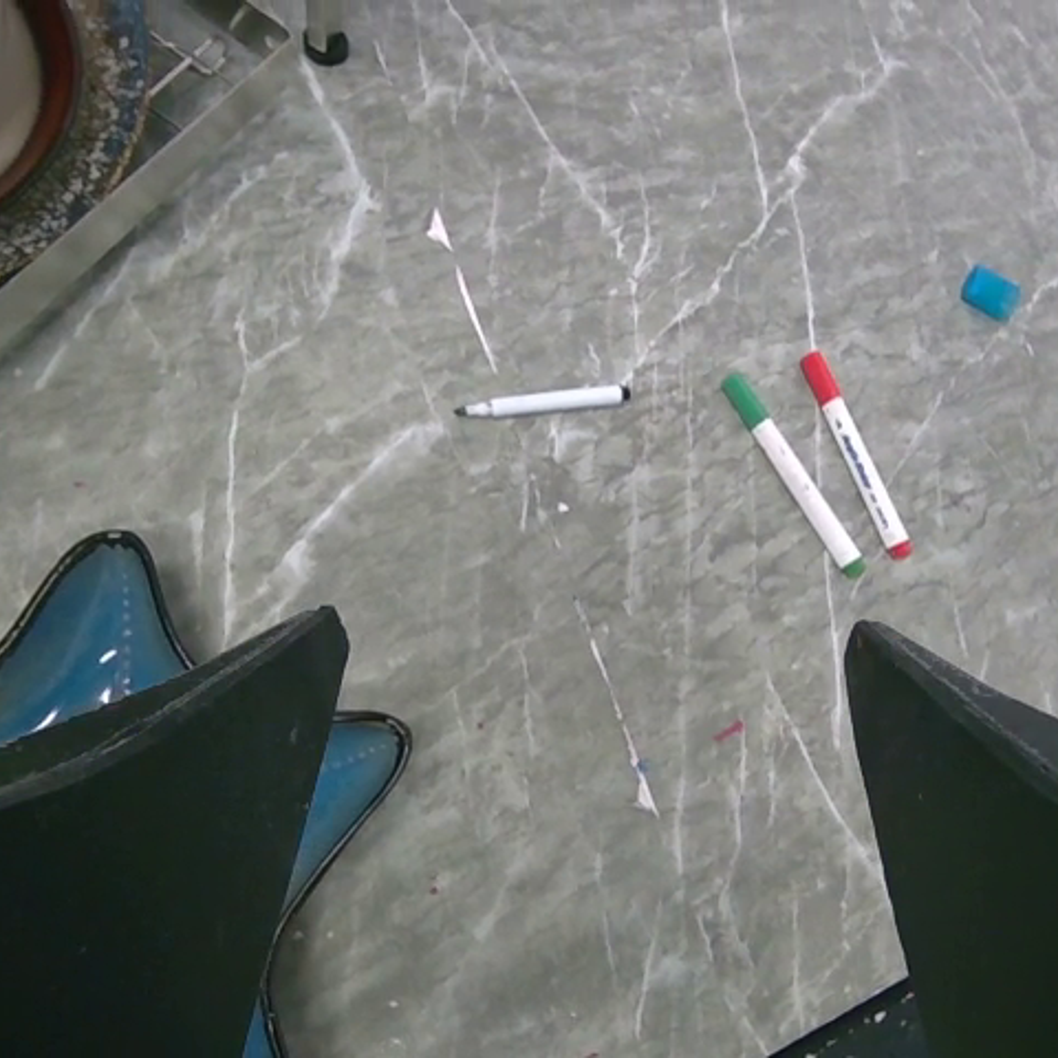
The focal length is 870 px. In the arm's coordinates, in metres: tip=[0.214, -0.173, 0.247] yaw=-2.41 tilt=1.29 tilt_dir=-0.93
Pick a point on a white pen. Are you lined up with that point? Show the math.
White pen: at (821, 380)
Going straight down, the gripper lands at: (440, 781)
Error right in the image ≈ 0.182 m
Error up in the image ≈ 0.221 m
Image right, in the arm's axes = (cos(yaw), sin(yaw)) = (cos(-2.41), sin(-2.41)) = (-0.744, -0.668)
Image up, in the arm's axes = (-sin(yaw), cos(yaw)) = (0.668, -0.744)
Move = error right · image right + error up · image up = 0.182 · (-0.744, -0.668) + 0.221 · (0.668, -0.744) = (0.012, -0.286) m
New position = tip + move = (0.214, -0.173) + (0.012, -0.286) = (0.226, -0.459) m
Length of the move = √(0.012² + (-0.286)²) = 0.286 m
Lined up (within 0.02 m)? 0.286 ≥ 0.02, so no
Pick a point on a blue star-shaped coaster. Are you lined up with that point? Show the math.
Blue star-shaped coaster: at (95, 640)
Going straight down, the gripper lands at: (440, 781)
Error right in the image ≈ -0.132 m
Error up in the image ≈ 0.040 m
Image right, in the arm's axes = (cos(yaw), sin(yaw)) = (cos(-2.41), sin(-2.41)) = (-0.744, -0.668)
Image up, in the arm's axes = (-sin(yaw), cos(yaw)) = (0.668, -0.744)
Move = error right · image right + error up · image up = -0.132 · (-0.744, -0.668) + 0.040 · (0.668, -0.744) = (0.125, 0.058) m
New position = tip + move = (0.214, -0.173) + (0.125, 0.058) = (0.339, -0.115) m
Length of the move = √(0.125² + 0.058²) = 0.138 m
Lined up (within 0.02 m)? 0.138 ≥ 0.02, so no
